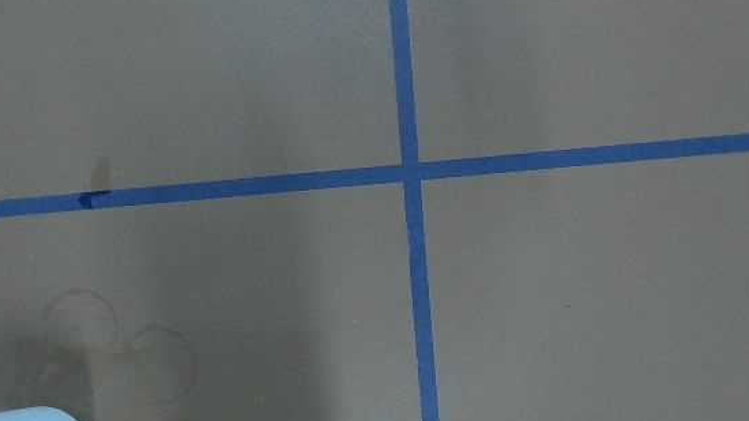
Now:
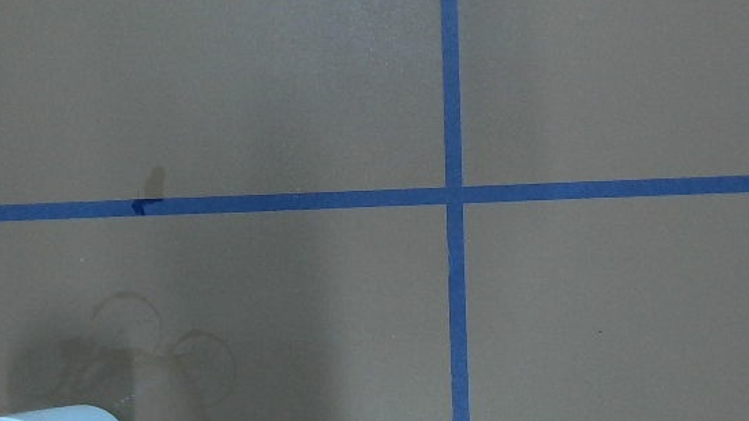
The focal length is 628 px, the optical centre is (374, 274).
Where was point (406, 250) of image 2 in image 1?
[364, 231]
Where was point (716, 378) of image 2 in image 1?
[690, 348]
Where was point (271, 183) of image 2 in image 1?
[221, 168]
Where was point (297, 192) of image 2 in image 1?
[249, 177]
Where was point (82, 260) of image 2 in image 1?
[31, 258]
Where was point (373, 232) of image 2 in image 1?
[329, 214]
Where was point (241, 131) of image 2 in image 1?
[188, 116]
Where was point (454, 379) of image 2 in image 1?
[419, 362]
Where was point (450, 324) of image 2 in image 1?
[413, 306]
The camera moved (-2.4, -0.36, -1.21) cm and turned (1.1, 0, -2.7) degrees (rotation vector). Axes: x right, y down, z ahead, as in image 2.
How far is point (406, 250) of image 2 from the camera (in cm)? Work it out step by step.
In image 1: (364, 231)
Lens distortion: small
Corrected for the turn = (364, 231) rotated by (-1.1, 0, 2.7) degrees = (366, 243)
Shift in x = 366 - 406 = -40 px
Pixels from centre = 366 - 374 = -8 px
Depth = (focal length · move right - pixels from centre · move ahead) / shift = (628 · (-2.4) - (-8) · (-1.21)) / (-40) = (-1507.2 - 9.68) / (-40) = -1516.88 / (-40) = 37.9 cm
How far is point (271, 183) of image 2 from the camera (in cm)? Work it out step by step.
In image 1: (221, 168)
Lens distortion: small
Corrected for the turn = (221, 168) rotated by (-1.1, 0, 2.7) degrees = (226, 173)
Shift in x = 226 - 271 = -45 px
Pixels from centre = 226 - 374 = -148 px
Depth = (focal length · move right - pixels from centre · move ahead) / shift = (628 · (-2.4) - (-148) · (-1.21)) / (-45) = (-1507.2 - 179.08) / (-45) = -1686.28 / (-45) = 37.5 cm
